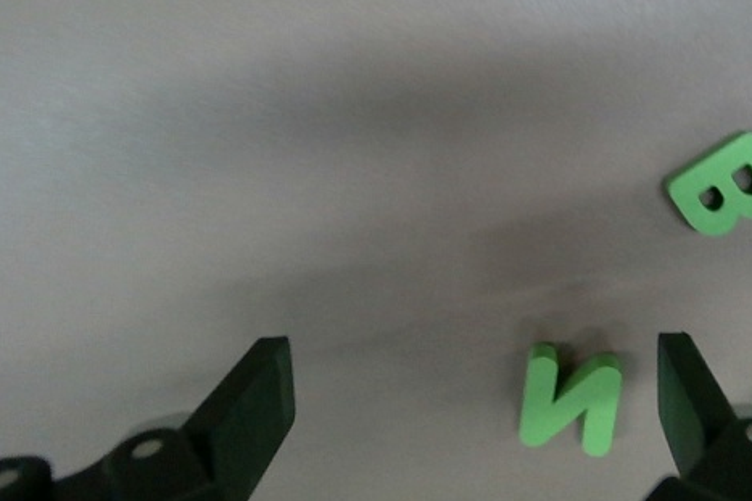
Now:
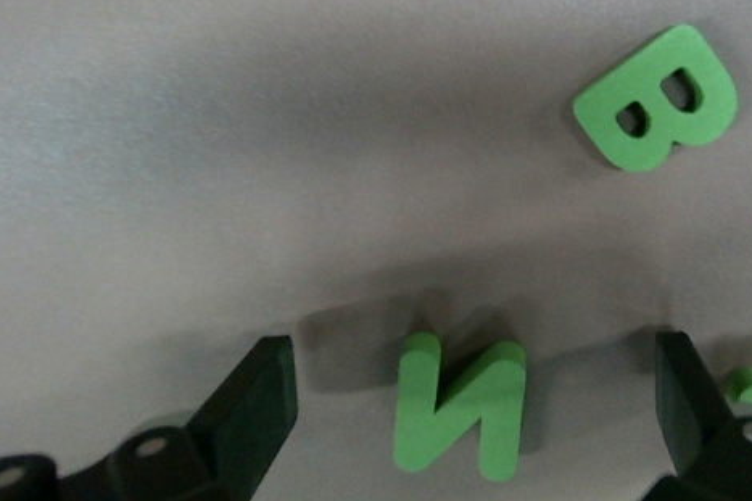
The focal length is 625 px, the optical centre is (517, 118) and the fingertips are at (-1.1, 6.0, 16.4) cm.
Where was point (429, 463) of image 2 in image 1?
[546, 440]
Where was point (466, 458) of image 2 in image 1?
[573, 438]
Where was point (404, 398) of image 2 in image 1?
[530, 392]
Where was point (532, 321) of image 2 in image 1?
[627, 339]
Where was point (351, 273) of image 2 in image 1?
[486, 294]
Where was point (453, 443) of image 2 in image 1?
[564, 427]
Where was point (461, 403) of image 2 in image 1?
[572, 397]
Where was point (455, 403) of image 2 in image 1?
[567, 396]
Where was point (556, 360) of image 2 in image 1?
[644, 368]
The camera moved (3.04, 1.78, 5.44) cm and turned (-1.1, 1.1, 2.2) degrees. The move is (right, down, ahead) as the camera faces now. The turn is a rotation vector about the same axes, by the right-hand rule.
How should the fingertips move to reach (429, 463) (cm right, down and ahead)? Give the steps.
Match in image 1: (546, 440)
Lens distortion: small
Without the rotation = (546, 440) rotated by (1.1, -1.1, -2.2) degrees = (546, 424)
Parallax in x = 546 - 429 = 117 px
Pixels from centre = 546 - 517 = 29 px
Depth = (focal length * move right - pixels from centre * move ahead) / parallax = (625 * 3.04 - 29 * 5.44) / 117 = (1900 - 157.76) / 117 = 1742.24 / 117 = 14.9 cm
Right of the camera = (x - centre x) * depth / focal length = (429 - 517) * 14.9 / 625 = -2.1 cm
Down from the camera = (y - centre y) * depth / focal length = (463 - 118) * 14.9 / 625 = 8.2 cm
From the fingertips = (right, down, depth) - fingertips = (-2.1, 8.2, 14.9) - (-1.1, 6.0, 16.4) = (-1.0, 2.2, -1.5) cm
Would closing now pinch that exact spot? no
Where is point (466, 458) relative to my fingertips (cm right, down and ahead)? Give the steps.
Match in image 1: (573, 438)
Lens distortion: small
Without the rotation = (573, 438) rotated by (1.1, -1.1, -2.2) degrees = (572, 420)
Parallax in x = 572 - 466 = 106 px
Pixels from centre = 572 - 517 = 55 px
Depth = (focal length * move right - pixels from centre * move ahead) / parallax = (625 * 3.04 - 55 * 5.44) / 106 = (1900 - 299.2) / 106 = 1600.8 / 106 = 15.1 cm
Right of the camera = (x - centre x) * depth / focal length = (466 - 517) * 15.1 / 625 = -1.2 cm
Down from the camera = (y - centre y) * depth / focal length = (458 - 118) * 15.1 / 625 = 8.2 cm
From the fingertips = (right, down, depth) - fingertips = (-1.2, 8.2, 15.1) - (-1.1, 6.0, 16.4) = (-0.1, 2.2, -1.3) cm
Would closing now pinch that exact spot? no
